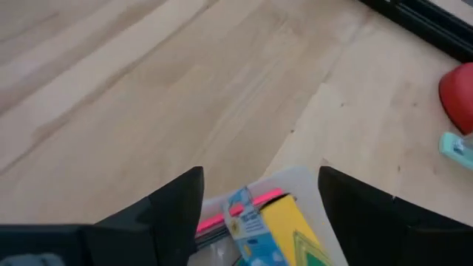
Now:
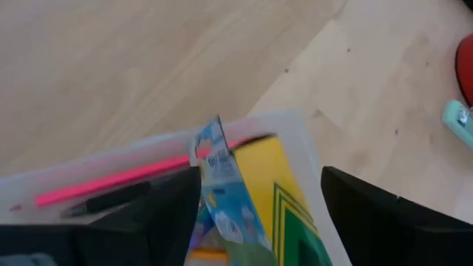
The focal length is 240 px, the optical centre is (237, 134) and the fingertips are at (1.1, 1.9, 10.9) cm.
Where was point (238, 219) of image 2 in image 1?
[270, 262]
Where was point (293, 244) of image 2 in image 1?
out of view
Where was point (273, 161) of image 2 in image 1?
[291, 215]
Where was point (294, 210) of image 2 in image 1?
[313, 252]
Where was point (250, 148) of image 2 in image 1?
[272, 207]
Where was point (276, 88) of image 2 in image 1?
[285, 146]
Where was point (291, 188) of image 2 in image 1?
[307, 234]
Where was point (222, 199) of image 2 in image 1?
[256, 248]
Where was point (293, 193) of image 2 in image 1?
[310, 238]
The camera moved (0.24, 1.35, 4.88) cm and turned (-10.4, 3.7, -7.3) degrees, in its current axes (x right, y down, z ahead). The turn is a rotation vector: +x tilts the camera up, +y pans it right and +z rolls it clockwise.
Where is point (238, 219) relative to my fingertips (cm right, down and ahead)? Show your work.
In image 1: (270, 262)
Lens distortion: small
With the camera's turn undone = (270, 262) rotated by (10.4, -3.7, 7.3) degrees = (240, 212)
Shift in y = 212 - 219 = -7 px, too small to triangulate
Depth ~ 11.5 cm
Right of the camera = (x - centre x) * depth / focal length = (238 - 237) * 11.5 / 240 = 0.0 cm
Down from the camera = (y - centre y) * depth / focal length = (219 - 134) * 11.5 / 240 = 4.1 cm
From the fingertips = (right, down, depth) - fingertips = (0.0, 4.1, 11.5) - (1.1, 1.9, 10.9) = (-1.1, 2.2, 0.6) cm
If I closed now, would that point be between the fingertips? no
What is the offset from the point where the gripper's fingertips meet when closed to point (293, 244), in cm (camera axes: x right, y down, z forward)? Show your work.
In image 1: out of view, so can't triangulate
Depth ~ 10.4 cm
Right of the camera = (x - centre x) * depth / focal length = (293 - 237) * 10.4 / 240 = 2.4 cm
Down from the camera = (y - centre y) * depth / focal length = (244 - 134) * 10.4 / 240 = 4.8 cm
From the fingertips = (right, down, depth) - fingertips = (2.4, 4.8, 10.4) - (1.1, 1.9, 10.9) = (1.3, 2.9, -0.5) cm
If I closed now, would that point be between the fingertips? no
